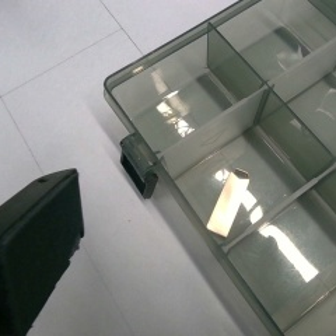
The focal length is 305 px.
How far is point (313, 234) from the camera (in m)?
0.160
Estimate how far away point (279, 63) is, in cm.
19.6
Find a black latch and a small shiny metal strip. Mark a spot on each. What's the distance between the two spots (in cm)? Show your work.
Black latch: pixel (139, 167), depth ≈ 14.4 cm
Small shiny metal strip: pixel (227, 205), depth ≈ 16.2 cm
Gap across the image ≈ 4.8 cm
Depth gap = 16.2 - 14.4 = 1.8 cm
Straight-line distance = √(gap across the image² + depth gap²) = √(4.8² + 1.8²) = 5.1 cm
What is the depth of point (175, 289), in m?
0.155
